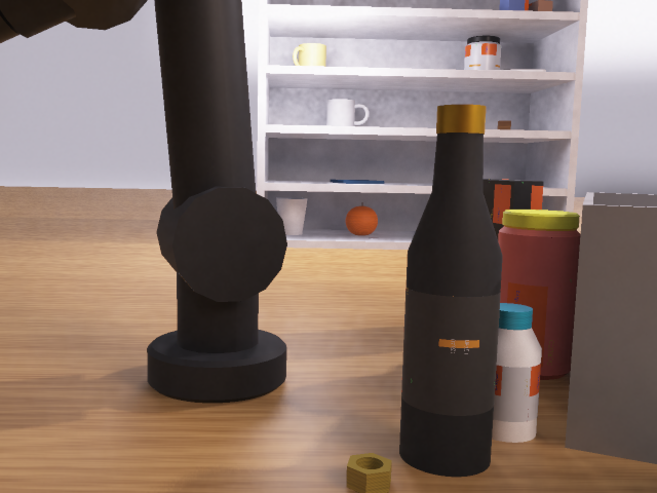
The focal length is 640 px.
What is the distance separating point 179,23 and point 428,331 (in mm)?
304

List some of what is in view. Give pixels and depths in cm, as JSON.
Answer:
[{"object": "bottle", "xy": [452, 309], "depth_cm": 39.6}, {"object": "jar", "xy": [543, 278], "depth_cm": 58.8}, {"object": "nut", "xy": [369, 473], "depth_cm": 37.9}]

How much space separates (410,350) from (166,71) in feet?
0.963

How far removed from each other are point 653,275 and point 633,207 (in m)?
0.046

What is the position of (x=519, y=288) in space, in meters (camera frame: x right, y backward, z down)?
(0.175, -0.598, 0.038)

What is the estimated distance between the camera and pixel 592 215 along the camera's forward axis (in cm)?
43.6

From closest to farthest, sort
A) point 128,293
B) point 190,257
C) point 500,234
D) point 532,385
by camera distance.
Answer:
point 532,385 < point 190,257 < point 500,234 < point 128,293

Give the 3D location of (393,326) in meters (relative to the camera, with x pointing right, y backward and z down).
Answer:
(0.079, -0.794, 0.098)

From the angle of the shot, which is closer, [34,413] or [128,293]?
[34,413]

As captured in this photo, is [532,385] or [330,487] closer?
[330,487]

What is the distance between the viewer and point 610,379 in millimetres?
443

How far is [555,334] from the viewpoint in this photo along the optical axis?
0.595 meters

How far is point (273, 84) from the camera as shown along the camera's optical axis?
5.525 ft

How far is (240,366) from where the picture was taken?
1.697ft

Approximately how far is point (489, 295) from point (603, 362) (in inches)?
4.26

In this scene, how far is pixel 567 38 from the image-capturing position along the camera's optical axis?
5.146 feet

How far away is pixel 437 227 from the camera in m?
0.401

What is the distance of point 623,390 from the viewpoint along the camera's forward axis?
17.35 inches
